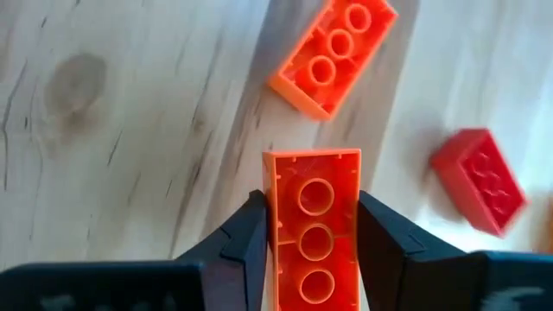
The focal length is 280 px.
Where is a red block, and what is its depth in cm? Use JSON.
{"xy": [467, 162], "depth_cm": 16.6}
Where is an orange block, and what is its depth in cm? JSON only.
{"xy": [312, 177], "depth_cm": 9.4}
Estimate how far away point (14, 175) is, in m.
0.108
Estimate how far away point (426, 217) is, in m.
0.187
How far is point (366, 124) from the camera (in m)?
0.165
